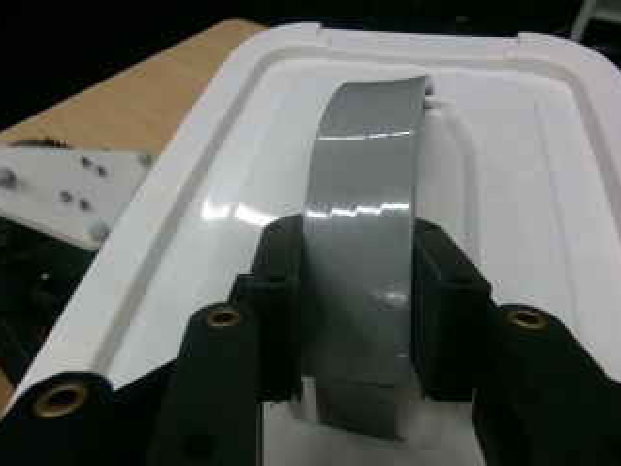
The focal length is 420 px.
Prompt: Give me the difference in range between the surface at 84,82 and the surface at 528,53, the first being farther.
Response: 42.7 cm

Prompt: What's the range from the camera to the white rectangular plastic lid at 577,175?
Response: 17.6 cm

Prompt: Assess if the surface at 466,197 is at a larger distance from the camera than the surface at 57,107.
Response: no

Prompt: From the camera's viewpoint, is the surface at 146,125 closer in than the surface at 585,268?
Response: no

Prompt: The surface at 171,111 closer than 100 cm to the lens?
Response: yes

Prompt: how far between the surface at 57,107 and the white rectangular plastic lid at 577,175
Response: 54.5 cm

